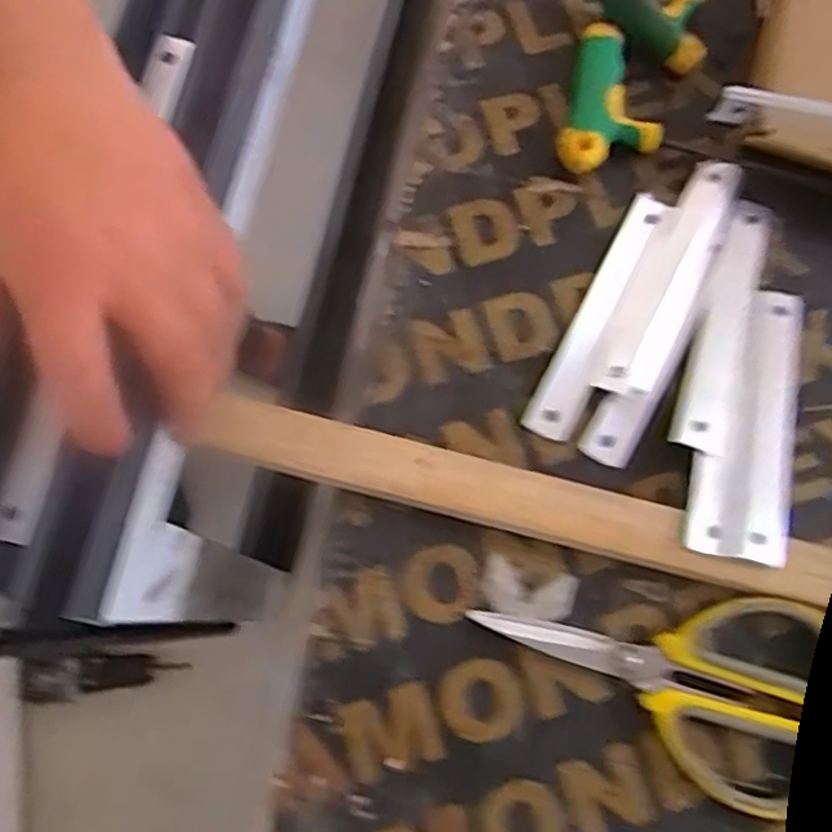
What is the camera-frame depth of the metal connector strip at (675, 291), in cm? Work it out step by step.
Edge pixels: (734, 165), (619, 392)
Real size across the view: about 12.6 cm
Apparent size = sqrt((734 - 619)^2 + (392 - 165)^2) = 254 px
Focal length: about 820 px
Depth = focal length * real size / apparent size = 820 * 12.6 / 254 = 40.7 cm
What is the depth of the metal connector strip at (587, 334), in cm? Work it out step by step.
Edge pixels: (658, 200), (540, 438)
Real size across the view: about 13.0 cm
Apparent size = sqrt((658 - 540)^2 + (438 - 200)^2) = 266 px
Depth = focal length * real size / apparent size = 820 * 13.0 / 266 = 40.1 cm
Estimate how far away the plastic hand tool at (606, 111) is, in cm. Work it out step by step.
Edge pixels: (594, 22), (594, 170)
Real size across the view: about 7.5 cm
Apparent size = 170 - 22 = 148 px
Depth = focal length * real size / apparent size = 820 * 7.5 / 148 = 41.6 cm
